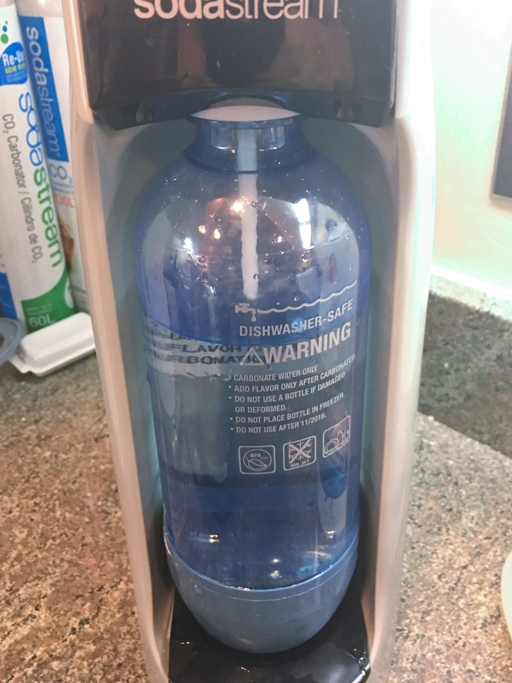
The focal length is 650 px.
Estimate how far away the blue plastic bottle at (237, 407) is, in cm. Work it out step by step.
Edges: (251, 97), (251, 651)
Actual size ≈ 22.2 cm
Size in pixels = 651 - 97 = 554 px
Depth = focal length * actual size / size in pixels = 650 * 22.2 / 554 = 26.0 cm
